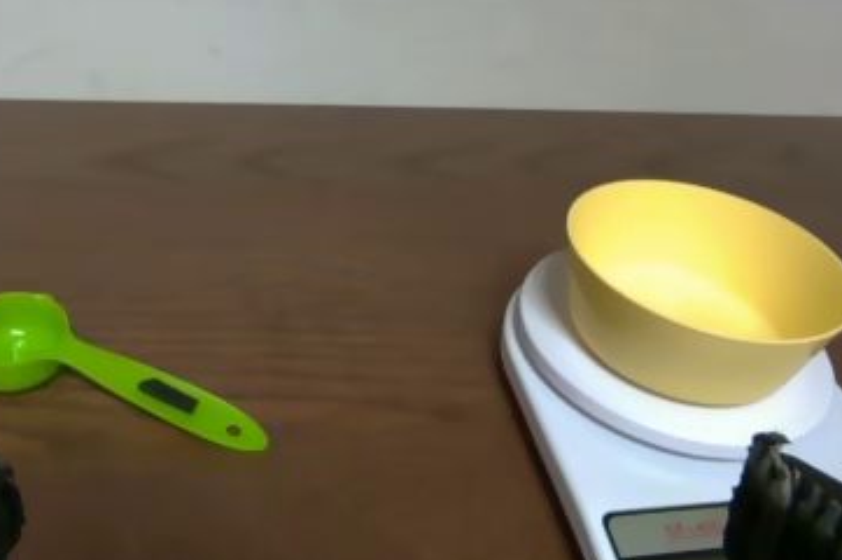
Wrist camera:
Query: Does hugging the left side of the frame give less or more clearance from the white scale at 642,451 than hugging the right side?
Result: More.
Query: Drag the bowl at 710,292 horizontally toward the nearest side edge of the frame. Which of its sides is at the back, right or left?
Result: Left.
